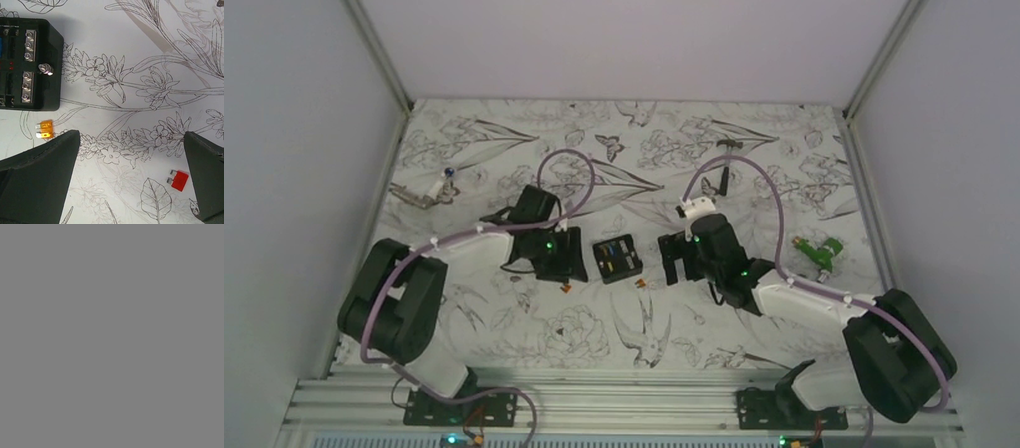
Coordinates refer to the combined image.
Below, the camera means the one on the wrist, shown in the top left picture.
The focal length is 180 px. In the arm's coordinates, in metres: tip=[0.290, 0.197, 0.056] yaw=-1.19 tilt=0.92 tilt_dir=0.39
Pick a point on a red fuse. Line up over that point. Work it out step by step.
Red fuse: at (179, 180)
Spot straight below the gripper: (130, 132)
Error right in the image ≈ 0.054 m
Error up in the image ≈ -0.052 m
Image right, in the arm's axes = (cos(yaw), sin(yaw)) = (cos(-1.19), sin(-1.19)) = (0.372, -0.928)
Image up, in the arm's axes = (-sin(yaw), cos(yaw)) = (0.928, 0.372)
Move = error right * image right + error up * image up = 0.054 * (0.372, -0.928) + (-0.052) * (0.928, 0.372) = (-0.028, -0.069) m
Target = tip + move = (0.290, 0.197) + (-0.028, -0.069) = (0.262, 0.128) m
Distance to move = sqrt((-0.028)^2 + (-0.069)^2) = 0.074 m
Lined up before the move (within 0.02 m)? 0.074 >= 0.02, so no
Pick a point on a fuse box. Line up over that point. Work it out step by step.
Fuse box: at (49, 42)
Spot straight below the gripper: (130, 132)
Error right in the image ≈ -0.072 m
Error up in the image ≈ 0.085 m
Image right, in the arm's axes = (cos(yaw), sin(yaw)) = (cos(-1.19), sin(-1.19)) = (0.372, -0.928)
Image up, in the arm's axes = (-sin(yaw), cos(yaw)) = (0.928, 0.372)
Move = error right * image right + error up * image up = -0.072 * (0.372, -0.928) + 0.085 * (0.928, 0.372) = (0.052, 0.098) m
Target = tip + move = (0.290, 0.197) + (0.052, 0.098) = (0.342, 0.295) m
Distance to move = sqrt(0.052^2 + 0.098^2) = 0.111 m
Lined up before the move (within 0.02 m)? 0.111 >= 0.02, so no
